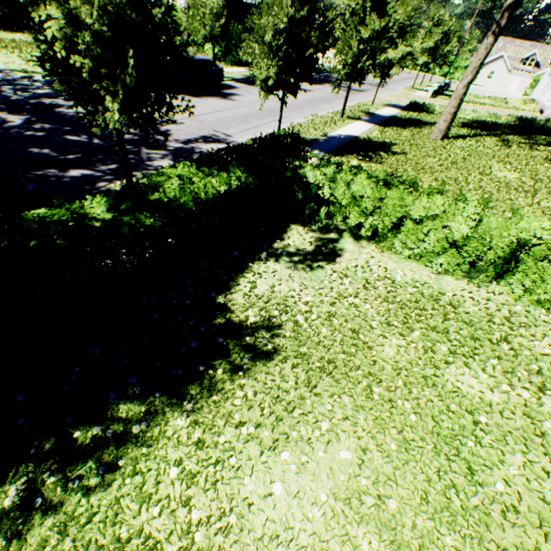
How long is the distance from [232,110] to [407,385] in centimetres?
1659

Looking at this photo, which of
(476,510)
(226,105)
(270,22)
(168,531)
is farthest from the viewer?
(226,105)

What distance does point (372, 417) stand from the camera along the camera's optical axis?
3711 mm

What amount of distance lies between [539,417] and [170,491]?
486cm

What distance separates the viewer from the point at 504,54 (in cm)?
5528

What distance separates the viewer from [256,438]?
3426mm

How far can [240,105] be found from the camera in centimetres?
1675

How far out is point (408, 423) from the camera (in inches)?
145

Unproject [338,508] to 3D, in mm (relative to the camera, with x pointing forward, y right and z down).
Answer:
(2953, 678, 2496)

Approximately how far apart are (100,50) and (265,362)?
5794mm

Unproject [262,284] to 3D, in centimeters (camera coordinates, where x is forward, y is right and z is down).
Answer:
(566, -27, 19)

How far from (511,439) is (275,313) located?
3.68 metres

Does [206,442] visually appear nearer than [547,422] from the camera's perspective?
Yes

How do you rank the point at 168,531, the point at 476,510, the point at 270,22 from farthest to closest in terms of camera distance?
the point at 270,22 > the point at 476,510 > the point at 168,531

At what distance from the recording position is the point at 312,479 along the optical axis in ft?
10.3

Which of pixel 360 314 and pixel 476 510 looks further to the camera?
pixel 360 314

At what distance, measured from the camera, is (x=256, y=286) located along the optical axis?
5586mm

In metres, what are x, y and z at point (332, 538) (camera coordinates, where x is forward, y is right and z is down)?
(2.77, 0.57, 2.64)

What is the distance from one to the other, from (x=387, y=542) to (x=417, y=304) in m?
3.71

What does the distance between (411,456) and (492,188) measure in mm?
11306

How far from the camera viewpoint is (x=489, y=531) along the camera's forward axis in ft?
9.39

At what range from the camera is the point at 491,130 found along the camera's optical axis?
1777 cm

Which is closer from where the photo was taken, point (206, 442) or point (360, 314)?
point (206, 442)
